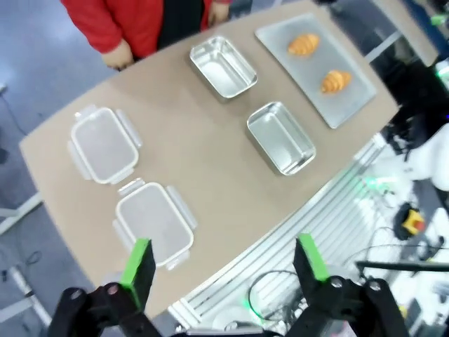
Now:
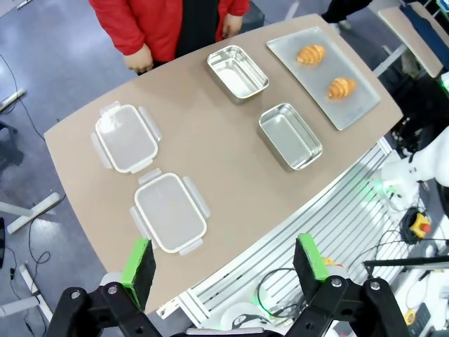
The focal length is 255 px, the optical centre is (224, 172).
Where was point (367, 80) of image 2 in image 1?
[362, 71]
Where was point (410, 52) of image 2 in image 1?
[404, 39]
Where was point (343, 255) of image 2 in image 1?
[335, 254]
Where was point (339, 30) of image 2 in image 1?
[331, 14]
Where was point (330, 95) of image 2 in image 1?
[324, 90]
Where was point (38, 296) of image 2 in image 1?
[32, 297]
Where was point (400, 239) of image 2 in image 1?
[393, 236]
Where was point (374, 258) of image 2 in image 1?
[366, 254]
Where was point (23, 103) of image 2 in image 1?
[4, 99]
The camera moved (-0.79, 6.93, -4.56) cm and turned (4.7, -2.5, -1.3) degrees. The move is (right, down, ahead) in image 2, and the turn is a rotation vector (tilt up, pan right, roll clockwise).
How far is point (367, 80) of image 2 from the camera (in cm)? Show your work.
Match in image 1: (362, 71)
Lens distortion: too large to triangulate
Estimated depth: about 86.4 cm
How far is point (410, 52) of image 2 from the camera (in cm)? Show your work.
Match in image 1: (404, 39)
Lens distortion: too large to triangulate
Estimated depth: about 171.6 cm
